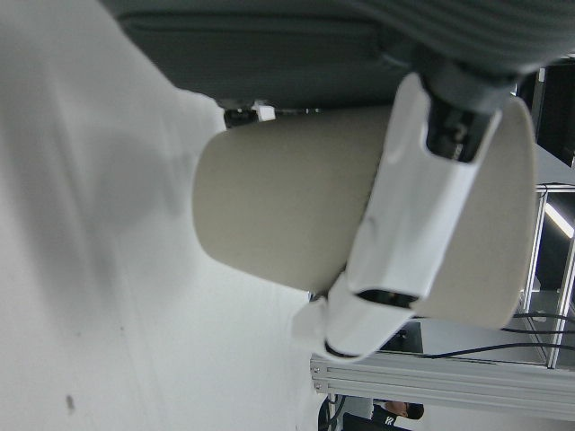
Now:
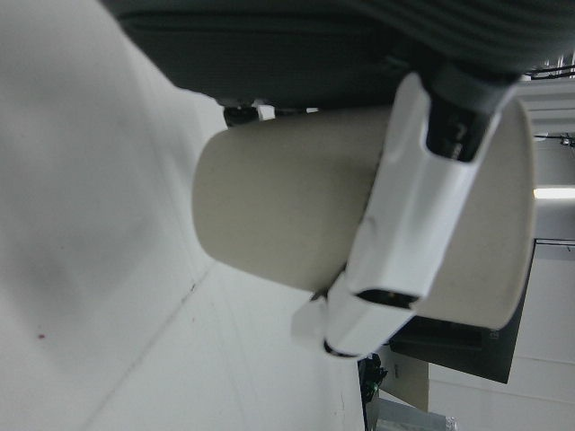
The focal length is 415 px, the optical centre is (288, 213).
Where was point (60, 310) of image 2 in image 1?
out of view
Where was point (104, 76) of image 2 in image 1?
out of view
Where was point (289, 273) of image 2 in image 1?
moved
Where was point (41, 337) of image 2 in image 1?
out of view
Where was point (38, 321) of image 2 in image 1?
out of view
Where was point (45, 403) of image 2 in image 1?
out of view
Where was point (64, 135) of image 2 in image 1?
out of view
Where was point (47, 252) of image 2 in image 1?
out of view
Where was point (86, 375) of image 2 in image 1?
out of view
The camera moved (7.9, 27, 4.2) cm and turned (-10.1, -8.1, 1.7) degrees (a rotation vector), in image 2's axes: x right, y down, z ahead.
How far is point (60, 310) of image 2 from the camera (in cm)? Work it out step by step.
Match in image 1: out of view, so can't triangulate
Depth ≈ 21.4 cm
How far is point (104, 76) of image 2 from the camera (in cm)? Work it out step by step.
Match in image 1: out of view, so can't triangulate
Depth ≈ 23.3 cm
